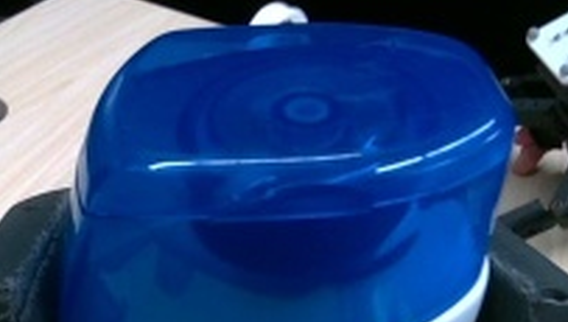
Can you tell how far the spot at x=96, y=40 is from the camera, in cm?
54.1 cm
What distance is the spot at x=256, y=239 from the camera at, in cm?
6.4 cm
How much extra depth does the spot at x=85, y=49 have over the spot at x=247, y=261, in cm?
46.2 cm
